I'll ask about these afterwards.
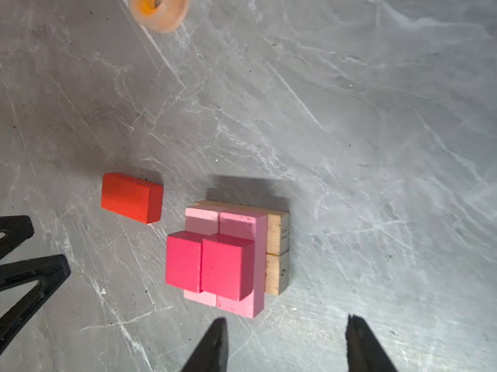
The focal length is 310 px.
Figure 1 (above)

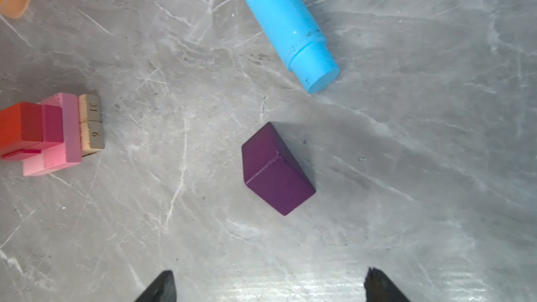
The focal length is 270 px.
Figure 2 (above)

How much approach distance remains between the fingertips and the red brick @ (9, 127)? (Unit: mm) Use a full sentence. To be level with the red brick @ (9, 127), the gripper must still advance 127 millimeters.
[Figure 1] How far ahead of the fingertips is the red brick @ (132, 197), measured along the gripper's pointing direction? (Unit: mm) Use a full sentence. In the gripper's forward direction, the gap from the tips to the red brick @ (132, 197) measures 161 millimeters.
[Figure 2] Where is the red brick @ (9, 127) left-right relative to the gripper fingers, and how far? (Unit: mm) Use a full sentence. The left/right gap between the gripper fingers and the red brick @ (9, 127) measures 202 millimeters left.
